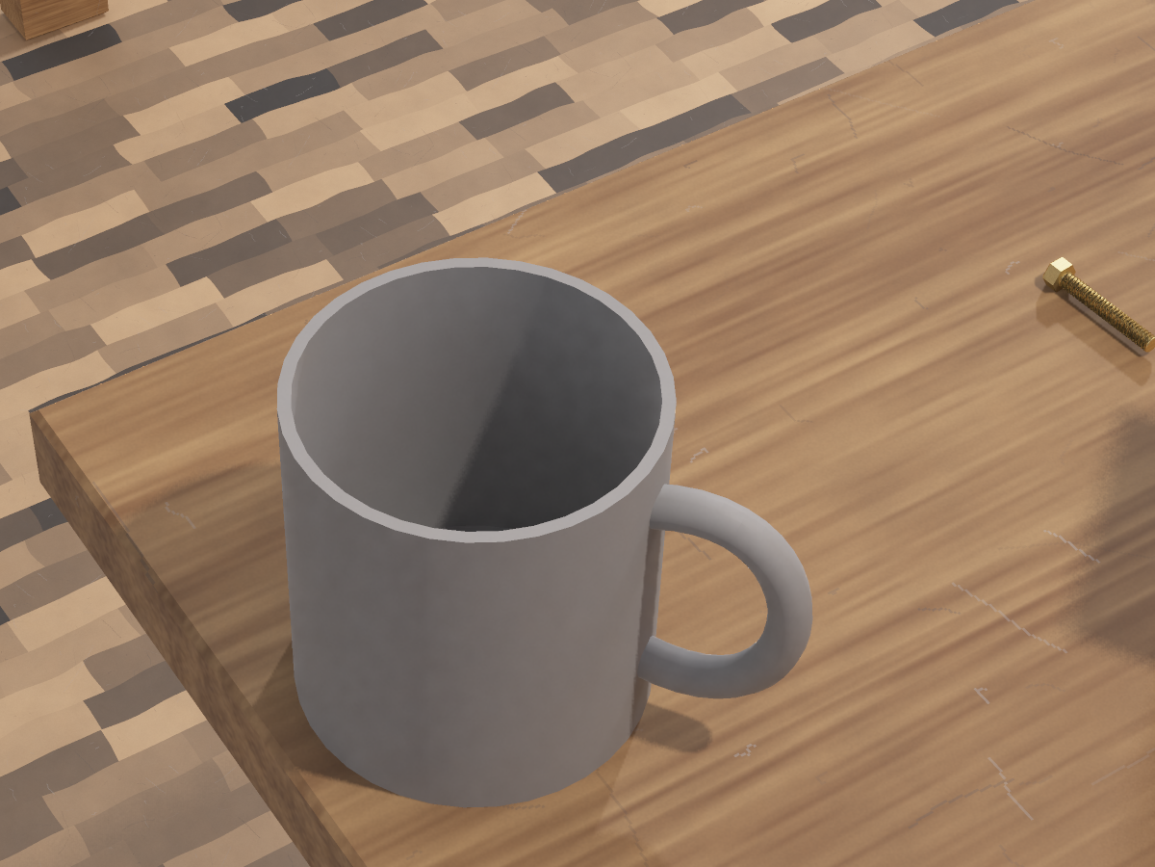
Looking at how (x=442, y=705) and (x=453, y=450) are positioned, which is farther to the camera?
(x=453, y=450)

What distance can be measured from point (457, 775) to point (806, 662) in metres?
0.094

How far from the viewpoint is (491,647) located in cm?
57.7

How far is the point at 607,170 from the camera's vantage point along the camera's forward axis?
1.982 meters

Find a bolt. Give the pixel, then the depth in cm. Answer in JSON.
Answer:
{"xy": [1095, 302], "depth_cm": 73.3}

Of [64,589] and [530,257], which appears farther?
[64,589]

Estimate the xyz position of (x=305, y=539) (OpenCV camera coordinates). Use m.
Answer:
(-0.058, 0.023, 0.581)

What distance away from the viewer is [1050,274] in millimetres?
739

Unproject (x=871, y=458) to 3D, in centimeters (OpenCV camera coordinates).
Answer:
(7.5, 0.6, 69.7)

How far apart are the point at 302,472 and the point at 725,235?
8.73 inches

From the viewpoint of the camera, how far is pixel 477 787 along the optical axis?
2.008 feet

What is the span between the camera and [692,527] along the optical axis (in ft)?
1.893

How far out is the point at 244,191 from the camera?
1952 millimetres

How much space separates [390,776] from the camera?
61.6cm

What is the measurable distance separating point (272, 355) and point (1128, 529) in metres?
0.225

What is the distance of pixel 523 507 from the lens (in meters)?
0.664

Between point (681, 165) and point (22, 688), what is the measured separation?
962 millimetres

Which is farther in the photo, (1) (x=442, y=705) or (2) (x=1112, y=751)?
(2) (x=1112, y=751)
